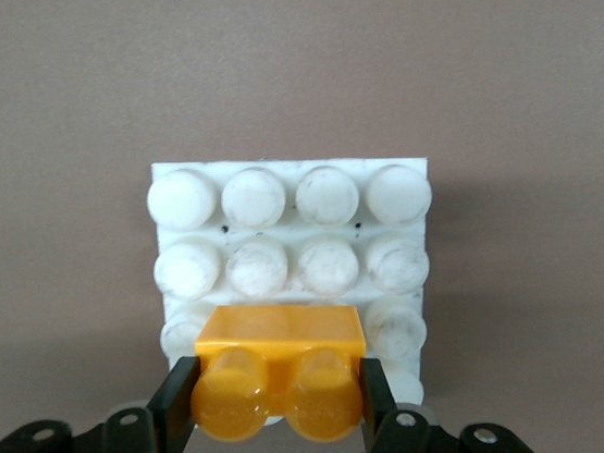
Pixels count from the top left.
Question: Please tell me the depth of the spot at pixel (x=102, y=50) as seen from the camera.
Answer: 0.189 metres

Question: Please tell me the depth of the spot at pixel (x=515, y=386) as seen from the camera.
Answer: 0.228 metres

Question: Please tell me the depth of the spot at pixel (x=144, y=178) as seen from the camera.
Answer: 0.202 metres

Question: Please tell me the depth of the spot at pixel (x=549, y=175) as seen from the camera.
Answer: 0.205 metres

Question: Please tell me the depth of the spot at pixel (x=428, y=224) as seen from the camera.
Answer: 0.209 metres

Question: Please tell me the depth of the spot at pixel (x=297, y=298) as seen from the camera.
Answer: 0.203 metres

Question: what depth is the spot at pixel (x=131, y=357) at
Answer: 0.220 metres

